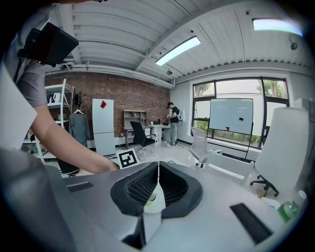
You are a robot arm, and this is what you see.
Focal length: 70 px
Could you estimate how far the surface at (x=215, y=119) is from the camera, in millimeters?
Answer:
Somewhere near 2040 millimeters.
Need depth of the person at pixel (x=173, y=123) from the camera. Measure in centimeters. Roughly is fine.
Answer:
It's about 285 centimeters away.
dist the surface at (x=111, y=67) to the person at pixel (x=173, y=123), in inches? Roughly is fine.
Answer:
116 inches or so.
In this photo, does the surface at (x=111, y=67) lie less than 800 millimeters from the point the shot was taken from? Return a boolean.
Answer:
False
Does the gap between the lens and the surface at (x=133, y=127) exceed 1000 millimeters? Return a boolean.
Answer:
True
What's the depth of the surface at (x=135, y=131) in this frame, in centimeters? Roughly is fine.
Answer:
224 centimeters from the camera.
